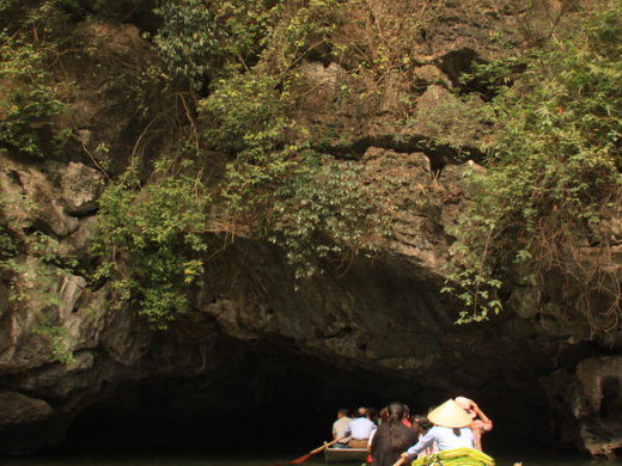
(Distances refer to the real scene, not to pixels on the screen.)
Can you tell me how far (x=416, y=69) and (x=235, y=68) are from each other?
3313 mm

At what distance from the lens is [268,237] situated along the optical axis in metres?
10.6

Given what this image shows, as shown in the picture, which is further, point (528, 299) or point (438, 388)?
point (438, 388)

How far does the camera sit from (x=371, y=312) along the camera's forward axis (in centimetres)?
1146

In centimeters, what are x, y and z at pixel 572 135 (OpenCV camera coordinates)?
(389, -145, 926)

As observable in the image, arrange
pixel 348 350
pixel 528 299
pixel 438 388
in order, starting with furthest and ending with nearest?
pixel 438 388 > pixel 348 350 > pixel 528 299

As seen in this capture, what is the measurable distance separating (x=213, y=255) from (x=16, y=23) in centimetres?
587

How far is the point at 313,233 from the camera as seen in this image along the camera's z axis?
34.4 feet

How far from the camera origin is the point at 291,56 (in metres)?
11.3

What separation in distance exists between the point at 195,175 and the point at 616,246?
7.21 meters

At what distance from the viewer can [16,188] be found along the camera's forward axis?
10684mm

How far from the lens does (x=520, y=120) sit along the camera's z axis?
396 inches

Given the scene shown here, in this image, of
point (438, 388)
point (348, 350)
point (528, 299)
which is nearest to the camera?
point (528, 299)

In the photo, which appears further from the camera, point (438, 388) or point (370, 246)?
point (438, 388)

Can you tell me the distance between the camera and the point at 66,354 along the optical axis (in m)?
10.0

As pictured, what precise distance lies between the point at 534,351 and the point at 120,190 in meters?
8.06

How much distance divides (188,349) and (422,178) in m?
6.09

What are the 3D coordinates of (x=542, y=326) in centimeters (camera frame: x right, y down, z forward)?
(388, 157, 1035)

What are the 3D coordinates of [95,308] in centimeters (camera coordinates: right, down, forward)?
(-363, 128, 1066)

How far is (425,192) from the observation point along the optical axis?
10.3 m

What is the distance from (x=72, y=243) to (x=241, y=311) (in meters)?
3.21

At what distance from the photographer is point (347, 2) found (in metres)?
12.0

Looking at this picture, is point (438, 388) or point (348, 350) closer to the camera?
point (348, 350)
